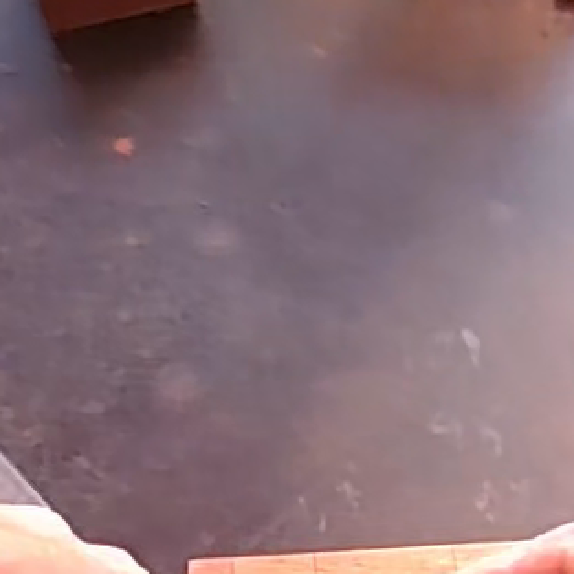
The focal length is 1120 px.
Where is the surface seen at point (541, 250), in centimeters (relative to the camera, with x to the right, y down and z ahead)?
(8.5, -1.2, 37.3)

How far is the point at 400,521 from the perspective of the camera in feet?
1.076

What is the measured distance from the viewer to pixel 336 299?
365 mm

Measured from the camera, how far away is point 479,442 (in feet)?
1.119

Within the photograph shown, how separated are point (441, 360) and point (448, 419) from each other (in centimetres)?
2.0

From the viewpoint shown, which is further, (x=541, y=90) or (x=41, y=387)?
(x=541, y=90)

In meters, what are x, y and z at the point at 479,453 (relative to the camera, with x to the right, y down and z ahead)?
(0.059, 0.051, 0.339)

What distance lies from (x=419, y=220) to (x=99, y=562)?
0.610 feet

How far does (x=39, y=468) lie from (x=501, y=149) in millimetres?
189

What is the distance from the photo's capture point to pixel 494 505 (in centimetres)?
33.0

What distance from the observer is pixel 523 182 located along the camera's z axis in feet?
1.263

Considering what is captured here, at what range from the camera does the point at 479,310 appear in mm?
363

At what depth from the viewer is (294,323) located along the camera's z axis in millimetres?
360

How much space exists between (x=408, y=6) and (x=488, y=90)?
0.154 ft

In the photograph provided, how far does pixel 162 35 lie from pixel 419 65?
94 millimetres

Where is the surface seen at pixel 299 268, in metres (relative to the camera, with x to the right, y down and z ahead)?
(0.004, -0.006, 0.371)

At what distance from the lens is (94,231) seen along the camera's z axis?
1.234 feet

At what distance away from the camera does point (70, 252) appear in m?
0.372

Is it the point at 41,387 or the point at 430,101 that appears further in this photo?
the point at 430,101

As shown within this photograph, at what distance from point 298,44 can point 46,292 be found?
0.129m

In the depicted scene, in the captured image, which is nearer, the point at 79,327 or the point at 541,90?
the point at 79,327
